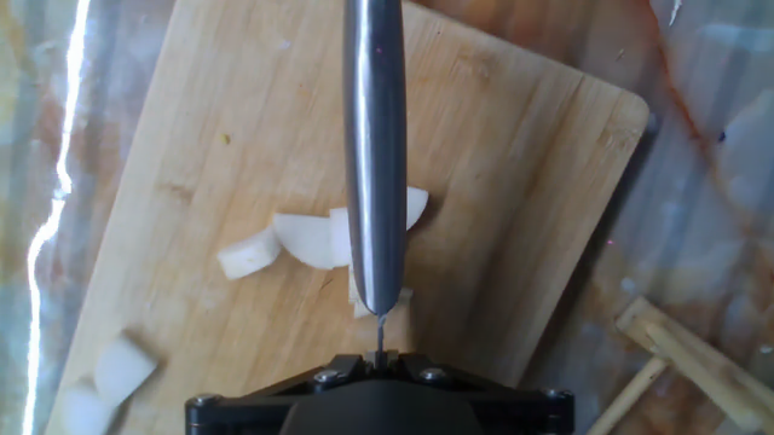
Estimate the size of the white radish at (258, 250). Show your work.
True size ≈ 3.1 cm
Opposite edges: (223, 267), (279, 241)
Apparent size = √((279 - 223)² + (267 - 241)²) = 62 px
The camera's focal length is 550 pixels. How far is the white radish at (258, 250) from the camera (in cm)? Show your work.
Depth = focal length · true size / apparent size = 550 · 3.1 / 62 = 27.5 cm
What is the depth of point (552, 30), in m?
0.277
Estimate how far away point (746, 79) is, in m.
0.276
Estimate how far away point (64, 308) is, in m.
0.318
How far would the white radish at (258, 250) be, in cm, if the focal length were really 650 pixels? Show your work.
Depth = focal length · true size / apparent size = 650 · 3.1 / 62 = 32.5 cm
